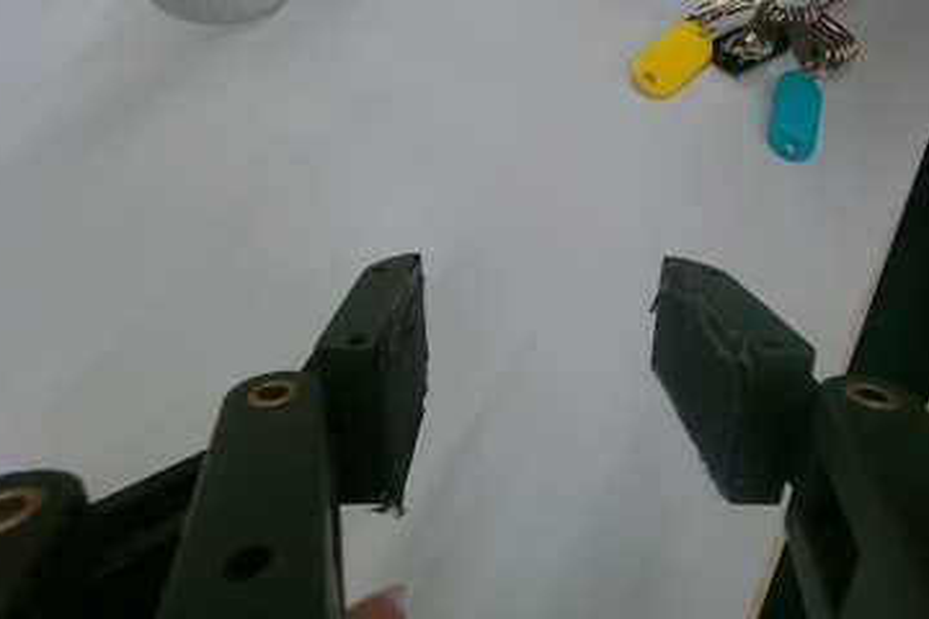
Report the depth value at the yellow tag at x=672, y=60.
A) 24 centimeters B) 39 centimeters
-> A
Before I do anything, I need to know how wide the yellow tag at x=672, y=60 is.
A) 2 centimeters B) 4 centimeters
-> A
